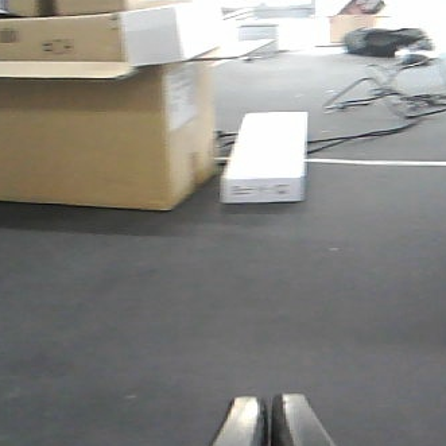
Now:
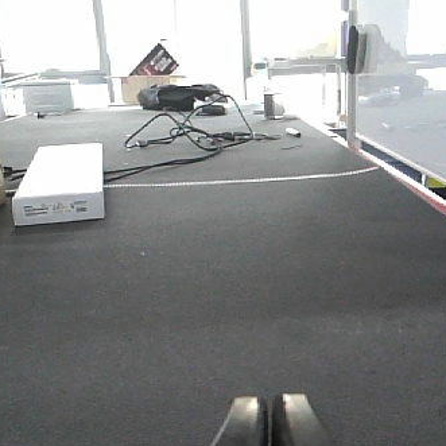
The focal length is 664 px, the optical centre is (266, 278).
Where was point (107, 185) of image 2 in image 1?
[307, 159]
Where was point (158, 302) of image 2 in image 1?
[343, 310]
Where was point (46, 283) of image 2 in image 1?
[248, 274]
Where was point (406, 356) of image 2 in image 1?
out of view
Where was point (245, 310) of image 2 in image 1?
[423, 332]
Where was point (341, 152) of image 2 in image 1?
out of view
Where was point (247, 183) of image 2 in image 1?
[442, 168]
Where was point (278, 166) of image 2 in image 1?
out of view
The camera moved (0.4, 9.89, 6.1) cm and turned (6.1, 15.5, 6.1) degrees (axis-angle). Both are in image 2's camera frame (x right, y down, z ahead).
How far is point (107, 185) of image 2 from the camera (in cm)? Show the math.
In image 1: (307, 159)
Lens distortion: small
With the camera's turn undone = (307, 159) rotated by (-6.1, -15.5, -6.1) degrees = (117, 235)
Parallax in y = 235 − 185 = 50 px
Pixels from centre = 235 − 278 = -43 px
Depth = (focal length × move down − pixels from centre × move ahead) / parallax = (664 × 9.89 − (-43) × 6.1) / 50 = (6566.96 − (-262.3)) / 50 = 6829.26 / 50 = 136.6 cm
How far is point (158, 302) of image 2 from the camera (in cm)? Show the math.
In image 1: (343, 310)
Lens distortion: small
With the camera's turn undone = (343, 310) rotated by (-6.1, -15.5, -6.1) degrees = (169, 383)
Parallax in y = 383 − 302 = 81 px
Pixels from centre = 383 − 278 = 105 px
Depth = (focal length × move down − pixels from centre × move ahead) / parallax = (664 × 9.89 − 105 × 6.1) / 81 = (6566.96 − 640.5) / 81 = 5926.46 / 81 = 73.2 cm
